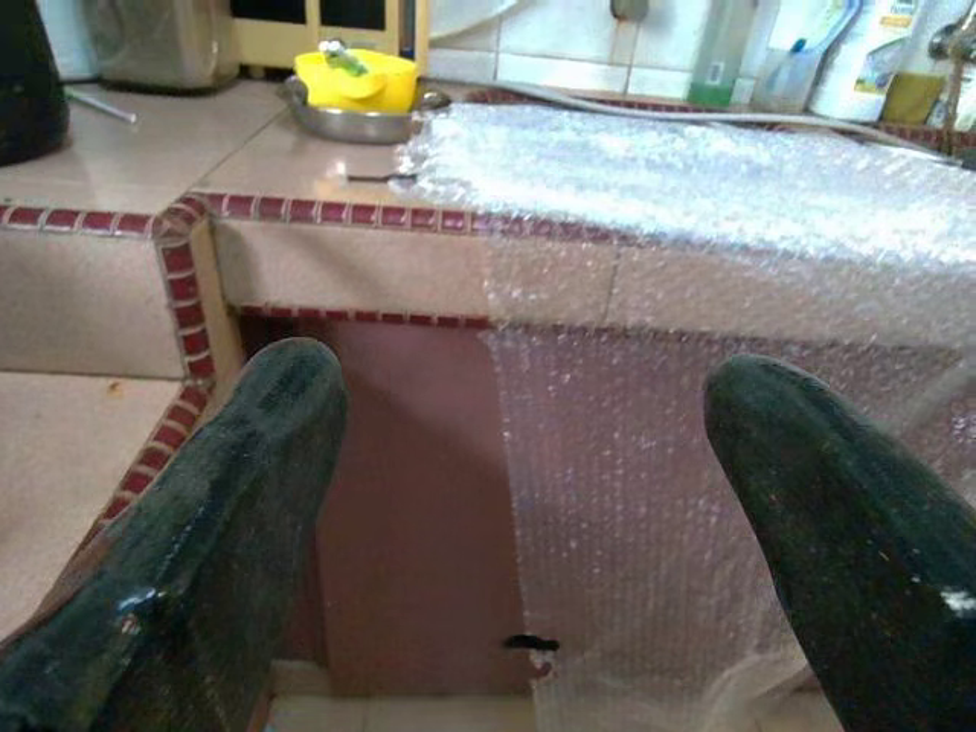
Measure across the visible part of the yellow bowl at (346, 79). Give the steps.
Actual size ≈ 9.9 cm
Endpoints: (300, 77), (416, 82)
Size in the image = √((416 - 300)² + (82 - 77)²) = 116 px
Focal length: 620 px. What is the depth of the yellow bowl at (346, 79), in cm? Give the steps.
Depth = focal length × actual size / size in the image = 620 × 9.9 / 116 = 52.9 cm
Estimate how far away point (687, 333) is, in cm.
43.5
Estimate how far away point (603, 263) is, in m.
0.411
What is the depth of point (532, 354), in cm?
44.8
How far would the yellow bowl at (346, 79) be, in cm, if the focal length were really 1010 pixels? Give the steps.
Depth = focal length × actual size / size in the image = 1010 × 9.9 / 116 = 86.2 cm
